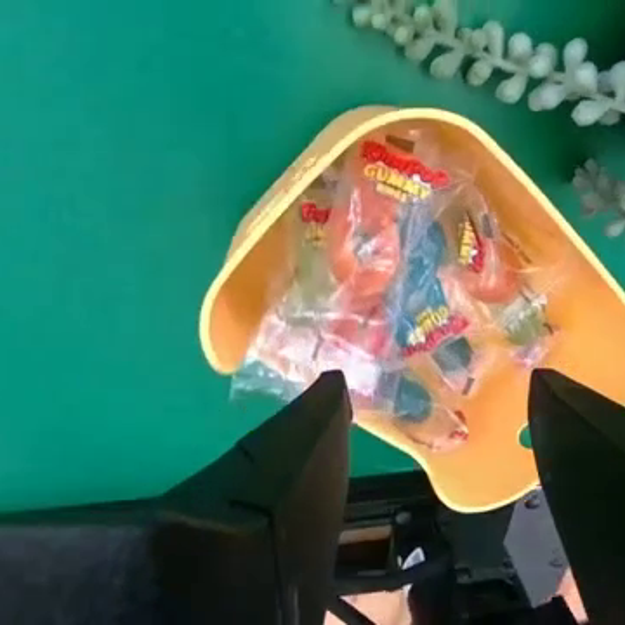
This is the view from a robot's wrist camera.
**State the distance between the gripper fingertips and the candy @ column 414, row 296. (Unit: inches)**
3.0 inches

